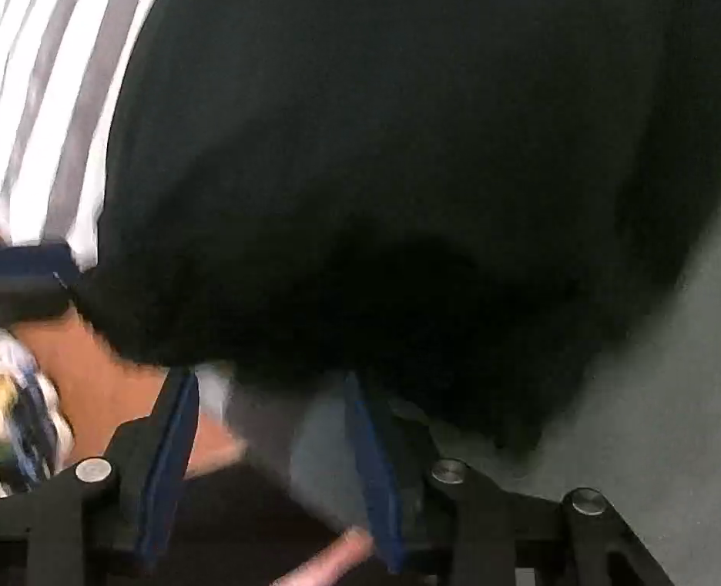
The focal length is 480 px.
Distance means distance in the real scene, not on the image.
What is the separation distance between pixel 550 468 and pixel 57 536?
0.163m

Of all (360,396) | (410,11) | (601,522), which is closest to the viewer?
(601,522)

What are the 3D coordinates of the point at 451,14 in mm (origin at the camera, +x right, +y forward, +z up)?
(37, 148, 98)

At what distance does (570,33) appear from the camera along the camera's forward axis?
0.133 m

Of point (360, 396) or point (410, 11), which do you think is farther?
point (410, 11)

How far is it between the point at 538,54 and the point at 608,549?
0.144 meters

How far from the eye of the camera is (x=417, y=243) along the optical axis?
0.537 feet

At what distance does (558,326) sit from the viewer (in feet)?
0.526

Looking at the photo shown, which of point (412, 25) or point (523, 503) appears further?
point (412, 25)

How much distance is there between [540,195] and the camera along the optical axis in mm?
148

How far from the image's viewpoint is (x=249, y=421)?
0.234 m

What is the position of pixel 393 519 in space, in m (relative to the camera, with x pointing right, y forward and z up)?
(0.007, 0.077, -0.040)

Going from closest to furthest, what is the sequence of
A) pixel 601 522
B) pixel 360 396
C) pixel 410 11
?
pixel 601 522 < pixel 360 396 < pixel 410 11

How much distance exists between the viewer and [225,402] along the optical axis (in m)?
0.241

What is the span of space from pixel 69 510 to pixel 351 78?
0.535ft

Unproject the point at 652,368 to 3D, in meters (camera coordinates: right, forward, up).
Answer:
(0.105, 0.145, -0.029)

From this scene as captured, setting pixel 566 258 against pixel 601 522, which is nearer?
pixel 601 522

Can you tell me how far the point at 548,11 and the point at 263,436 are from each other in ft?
0.741

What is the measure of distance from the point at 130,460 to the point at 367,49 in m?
0.156

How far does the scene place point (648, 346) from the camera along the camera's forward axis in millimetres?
146

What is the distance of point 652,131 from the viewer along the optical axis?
13.0 centimetres

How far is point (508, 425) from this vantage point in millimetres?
171

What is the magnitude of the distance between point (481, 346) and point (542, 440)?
44 mm
